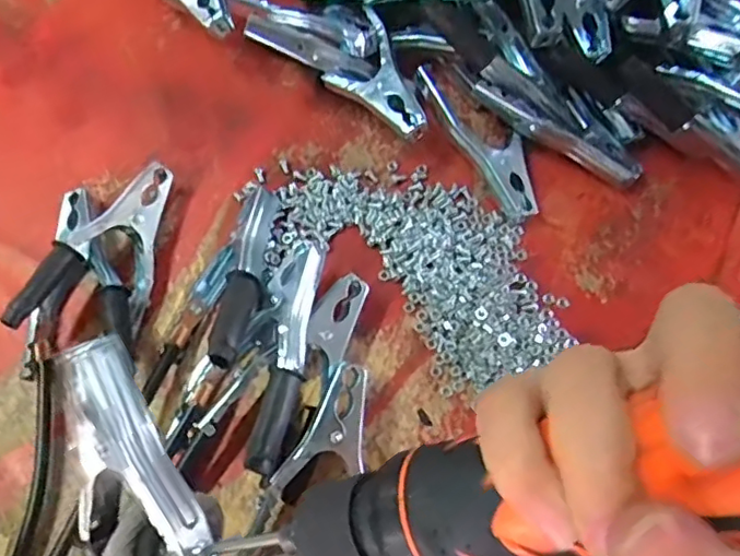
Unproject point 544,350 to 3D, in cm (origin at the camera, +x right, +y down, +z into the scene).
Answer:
(12.1, 5.0, 42.7)

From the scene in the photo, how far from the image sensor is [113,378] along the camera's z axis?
0.255m

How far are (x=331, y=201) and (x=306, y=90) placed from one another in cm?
10.4

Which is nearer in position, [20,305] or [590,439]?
[590,439]

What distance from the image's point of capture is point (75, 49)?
1.709 feet

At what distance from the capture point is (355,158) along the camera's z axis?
1.587 ft

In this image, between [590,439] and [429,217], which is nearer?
[590,439]

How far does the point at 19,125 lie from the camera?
494 mm

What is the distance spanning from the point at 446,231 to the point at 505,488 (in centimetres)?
31.6

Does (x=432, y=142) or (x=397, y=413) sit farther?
(x=432, y=142)

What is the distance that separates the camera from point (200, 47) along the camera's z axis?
512 millimetres

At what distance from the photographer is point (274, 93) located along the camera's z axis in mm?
497

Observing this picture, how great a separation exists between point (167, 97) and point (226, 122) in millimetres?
57

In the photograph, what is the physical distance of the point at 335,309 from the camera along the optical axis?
0.403 metres

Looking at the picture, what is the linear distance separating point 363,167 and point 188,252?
147 mm

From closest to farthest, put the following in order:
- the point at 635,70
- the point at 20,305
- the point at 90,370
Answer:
the point at 90,370
the point at 20,305
the point at 635,70

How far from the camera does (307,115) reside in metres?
0.493

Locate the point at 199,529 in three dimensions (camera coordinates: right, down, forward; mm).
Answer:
(-70, 103, 251)

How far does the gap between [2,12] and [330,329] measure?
1.352 ft

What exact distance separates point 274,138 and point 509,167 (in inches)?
7.20

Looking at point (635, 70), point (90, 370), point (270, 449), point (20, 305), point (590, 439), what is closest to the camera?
point (590, 439)

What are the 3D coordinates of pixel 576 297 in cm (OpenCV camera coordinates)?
(14.7, 1.4, 44.2)

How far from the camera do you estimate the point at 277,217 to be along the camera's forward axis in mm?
459
